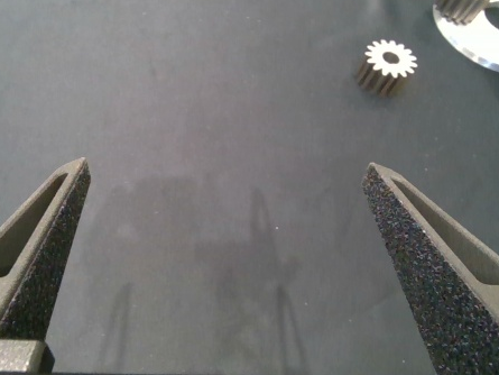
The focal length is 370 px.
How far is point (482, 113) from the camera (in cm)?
31.5
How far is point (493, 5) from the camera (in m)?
0.374
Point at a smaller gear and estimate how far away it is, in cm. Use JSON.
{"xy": [389, 64], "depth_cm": 30.1}
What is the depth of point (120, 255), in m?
0.248
